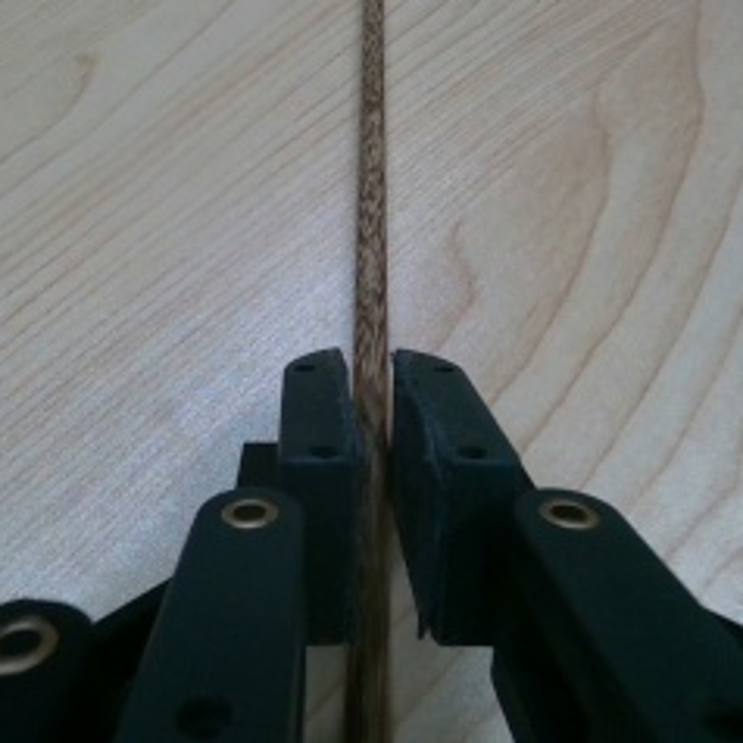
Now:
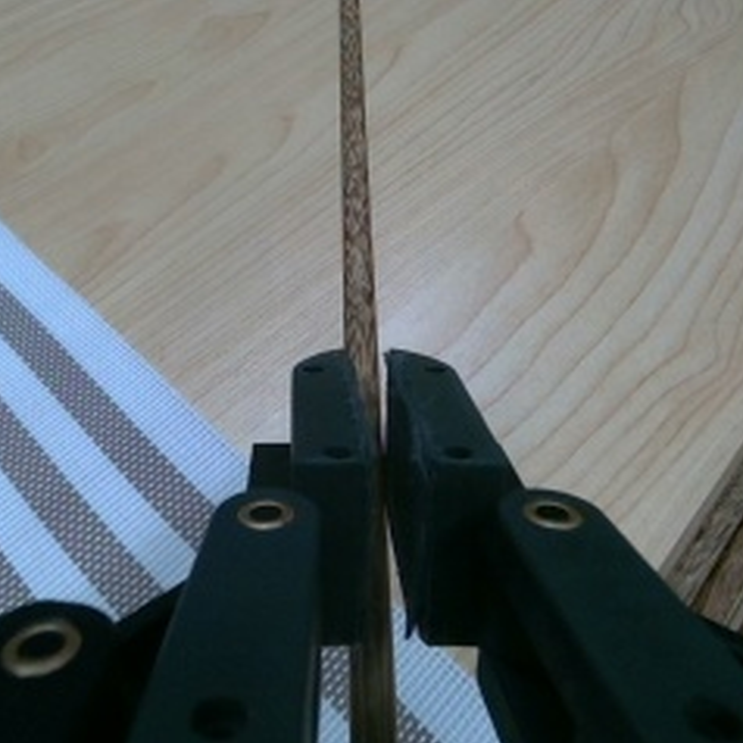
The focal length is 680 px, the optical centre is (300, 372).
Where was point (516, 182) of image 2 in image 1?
[452, 169]
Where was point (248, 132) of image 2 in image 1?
[20, 84]
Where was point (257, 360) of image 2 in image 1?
out of view
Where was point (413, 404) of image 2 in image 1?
on the gripper
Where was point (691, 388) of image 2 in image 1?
out of view
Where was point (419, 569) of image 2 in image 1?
on the gripper
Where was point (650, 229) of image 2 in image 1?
[667, 251]
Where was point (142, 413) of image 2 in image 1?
out of view
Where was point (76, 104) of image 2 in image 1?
out of view
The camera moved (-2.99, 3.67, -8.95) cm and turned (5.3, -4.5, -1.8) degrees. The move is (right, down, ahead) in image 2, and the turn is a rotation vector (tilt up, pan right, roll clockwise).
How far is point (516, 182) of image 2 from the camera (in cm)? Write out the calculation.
In image 1: (452, 169)
Lens distortion: small
With the camera's turn undone = (452, 169) rotated by (-5.3, 4.5, 1.8) degrees = (510, 238)
Parallax in y = 238 - 182 = 56 px
Pixels from centre = 238 - 372 = -134 px
Depth = (focal length * move down - pixels from centre * move ahead) / parallax = (680 * 3.67 - (-134) * (-8.95)) / 56 = (2495.6 - 1199.3) / 56 = 1296.3 / 56 = 23.1 cm
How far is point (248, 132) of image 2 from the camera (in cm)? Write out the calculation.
In image 1: (20, 84)
Lens distortion: small
With the camera's turn undone = (20, 84) rotated by (-5.3, 4.5, 1.8) degrees = (96, 155)
Parallax in x = 96 - 248 = -152 px
Pixels from centre = 96 - 300 = -204 px
Depth = (focal length * move right - pixels from centre * move ahead) / parallax = (680 * (-2.99) - (-204) * (-8.95)) / (-152) = (-2033.2 - 1825.8) / (-152) = -3859 / (-152) = 25.4 cm
